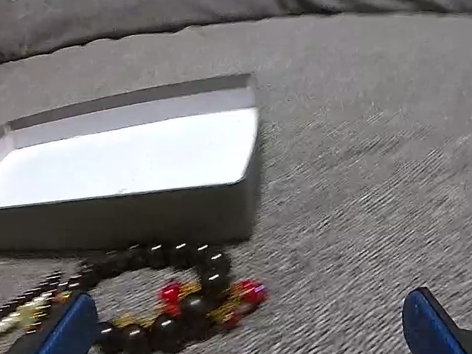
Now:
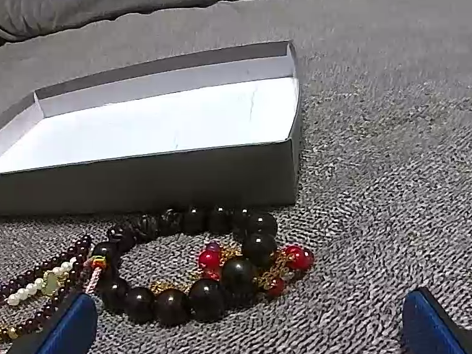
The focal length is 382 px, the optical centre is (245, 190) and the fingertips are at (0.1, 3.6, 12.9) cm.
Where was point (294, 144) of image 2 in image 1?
[248, 181]
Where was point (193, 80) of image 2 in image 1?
[159, 112]
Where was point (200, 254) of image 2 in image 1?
[161, 289]
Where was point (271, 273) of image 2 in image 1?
[226, 307]
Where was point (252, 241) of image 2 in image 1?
[209, 277]
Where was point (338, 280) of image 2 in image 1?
[288, 313]
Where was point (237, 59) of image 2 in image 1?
[200, 91]
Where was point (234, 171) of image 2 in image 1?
[192, 209]
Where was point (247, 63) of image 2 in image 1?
[209, 95]
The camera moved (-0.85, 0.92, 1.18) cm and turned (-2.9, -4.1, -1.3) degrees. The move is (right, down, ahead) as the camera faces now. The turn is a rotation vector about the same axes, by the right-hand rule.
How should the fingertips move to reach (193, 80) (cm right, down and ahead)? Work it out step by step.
Match in image 1: (159, 112)
Lens distortion: too large to triangulate
Estimated depth ≈ 35.3 cm
Right of the camera ≈ -4.9 cm
Down from the camera ≈ -10.5 cm
Offset = (right, down, depth) − fingertips = (-4.9, -10.5, 35.3) − (0.1, 3.6, 12.9) = (-5.0, -14.1, 22.4) cm
Would closing now pinch that exact spot? no
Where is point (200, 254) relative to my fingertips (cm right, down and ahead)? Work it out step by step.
Match in image 1: (161, 289)
Lens distortion: too large to triangulate
Estimated depth ≈ 17.8 cm
Right of the camera = (x − centre x) × depth / focal length = (200 − 245) × 17.8 / 382 = -2.1 cm
Down from the camera = (y − centre y) × depth / focal length = (254 − 190) × 17.8 / 382 = 3.0 cm
Offset = (right, down, depth) − fingertips = (-2.1, 3.0, 17.8) − (0.1, 3.6, 12.9) = (-2.2, -0.6, 4.9) cm
Would closing now pinch that exact spot? no
